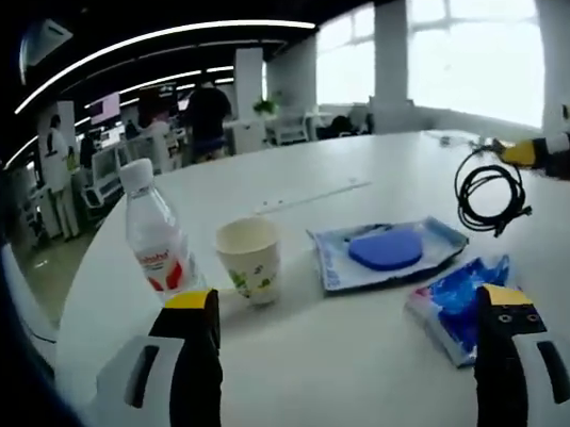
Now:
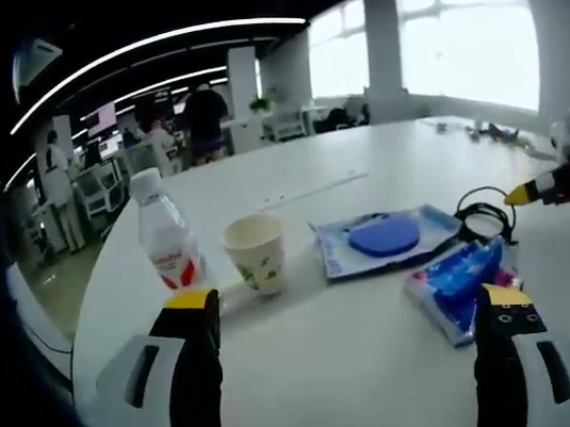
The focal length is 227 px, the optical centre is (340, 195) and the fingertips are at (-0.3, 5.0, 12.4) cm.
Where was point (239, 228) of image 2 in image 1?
[233, 231]
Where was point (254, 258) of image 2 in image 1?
[247, 264]
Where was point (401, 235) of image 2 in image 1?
[404, 249]
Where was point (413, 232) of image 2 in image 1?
[417, 246]
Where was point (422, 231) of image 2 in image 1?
[425, 245]
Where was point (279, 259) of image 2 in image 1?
[274, 267]
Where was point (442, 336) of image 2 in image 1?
[445, 357]
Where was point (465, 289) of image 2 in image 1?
[470, 306]
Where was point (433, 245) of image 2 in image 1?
[437, 260]
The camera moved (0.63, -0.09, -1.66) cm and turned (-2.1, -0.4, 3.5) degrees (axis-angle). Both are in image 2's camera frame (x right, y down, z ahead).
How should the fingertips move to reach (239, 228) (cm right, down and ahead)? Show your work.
Match in image 1: (233, 231)
Lens distortion: small
With the camera's turn undone = (233, 231) rotated by (2.1, 0.4, -3.5) degrees = (238, 229)
Shift in x = 238 − 239 = -1 px, too small to triangulate
Estimated depth ≈ 24.7 cm
Right of the camera ≈ -12.0 cm
Down from the camera ≈ 3.9 cm
Offset = (right, down, depth) − fingertips = (-12.0, 3.9, 24.7) − (-0.3, 5.0, 12.4) = (-11.7, -1.1, 12.3) cm
Between the fingers? no
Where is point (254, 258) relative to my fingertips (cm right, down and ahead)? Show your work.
Match in image 1: (247, 264)
Lens distortion: small
With the camera's turn undone = (247, 264) rotated by (2.1, 0.4, -3.5) degrees = (254, 260)
Shift in y = 260 − 258 = 2 px, too small to triangulate
Estimated depth ≈ 21.0 cm
Right of the camera ≈ -8.7 cm
Down from the camera ≈ 6.3 cm
Offset = (right, down, depth) − fingertips = (-8.7, 6.3, 21.0) − (-0.3, 5.0, 12.4) = (-8.4, 1.3, 8.6) cm
Between the fingers? no
